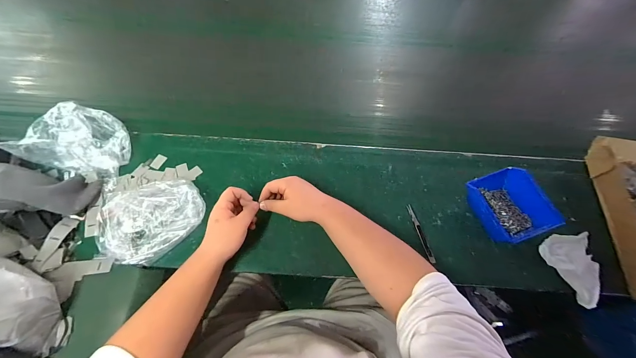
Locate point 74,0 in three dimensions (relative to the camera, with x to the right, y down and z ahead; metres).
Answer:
(-0.864, -0.632, 0.949)

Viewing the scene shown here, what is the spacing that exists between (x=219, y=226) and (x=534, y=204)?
583 mm

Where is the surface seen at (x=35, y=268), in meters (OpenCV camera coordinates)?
(-0.479, 0.153, 0.454)

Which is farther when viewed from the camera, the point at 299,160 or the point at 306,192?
the point at 299,160

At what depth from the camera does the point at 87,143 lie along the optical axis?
0.537 metres

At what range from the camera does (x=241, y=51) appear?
129.9 centimetres

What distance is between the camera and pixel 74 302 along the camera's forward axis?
451mm

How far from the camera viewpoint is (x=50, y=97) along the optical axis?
1031 millimetres

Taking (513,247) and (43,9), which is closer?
(513,247)

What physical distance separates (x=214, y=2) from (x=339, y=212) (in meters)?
1.191

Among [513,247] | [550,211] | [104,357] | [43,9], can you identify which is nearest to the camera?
[104,357]

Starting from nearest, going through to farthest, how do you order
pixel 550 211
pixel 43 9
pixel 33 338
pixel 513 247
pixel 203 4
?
pixel 33 338 → pixel 550 211 → pixel 513 247 → pixel 43 9 → pixel 203 4

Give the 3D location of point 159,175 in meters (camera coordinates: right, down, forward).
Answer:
(-0.335, -0.008, 0.564)

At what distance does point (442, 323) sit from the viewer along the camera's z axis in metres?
0.349

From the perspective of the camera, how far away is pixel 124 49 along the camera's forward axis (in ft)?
3.670

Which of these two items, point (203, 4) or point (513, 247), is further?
point (203, 4)

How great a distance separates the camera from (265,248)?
509 mm

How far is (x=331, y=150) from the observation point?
601 millimetres

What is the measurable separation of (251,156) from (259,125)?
930mm

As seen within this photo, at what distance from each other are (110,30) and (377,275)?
1338 millimetres

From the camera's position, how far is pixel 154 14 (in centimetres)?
111.4

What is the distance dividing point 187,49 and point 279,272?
119.1cm

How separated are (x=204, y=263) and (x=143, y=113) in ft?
3.716
